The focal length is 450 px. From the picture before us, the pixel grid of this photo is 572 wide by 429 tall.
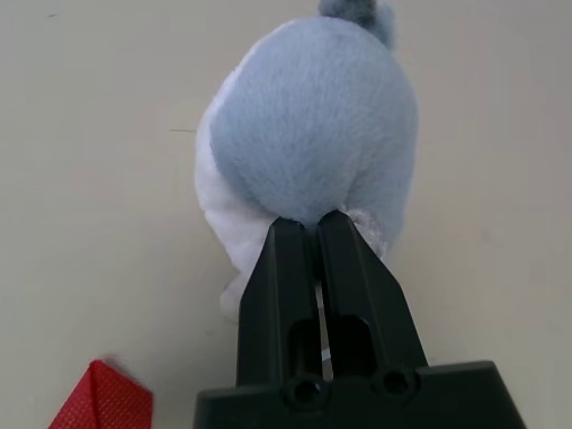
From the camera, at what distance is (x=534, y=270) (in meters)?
0.19

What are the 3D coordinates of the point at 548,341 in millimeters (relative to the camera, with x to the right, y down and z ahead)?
(111, 54, 183)

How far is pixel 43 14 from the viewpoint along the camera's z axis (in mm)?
188

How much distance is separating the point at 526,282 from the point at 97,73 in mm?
205

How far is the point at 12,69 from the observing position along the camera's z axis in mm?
177

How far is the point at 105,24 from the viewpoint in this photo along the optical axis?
0.631 feet

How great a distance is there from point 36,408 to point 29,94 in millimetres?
115

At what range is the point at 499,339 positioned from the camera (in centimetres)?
17.8

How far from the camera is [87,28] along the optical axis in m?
0.19

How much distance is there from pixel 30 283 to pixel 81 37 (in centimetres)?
10.5

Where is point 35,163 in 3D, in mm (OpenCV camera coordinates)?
(-93, -19, 167)

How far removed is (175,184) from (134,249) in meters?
0.03

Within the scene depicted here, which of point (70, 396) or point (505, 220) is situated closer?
point (70, 396)

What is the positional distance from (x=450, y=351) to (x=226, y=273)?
0.304 ft

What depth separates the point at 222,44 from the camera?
201 millimetres

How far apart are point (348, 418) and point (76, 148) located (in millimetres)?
151

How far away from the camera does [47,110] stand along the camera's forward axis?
17.4cm

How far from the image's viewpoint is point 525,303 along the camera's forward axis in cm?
18.7

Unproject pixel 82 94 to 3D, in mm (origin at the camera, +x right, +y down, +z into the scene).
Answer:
(-82, -49, 180)
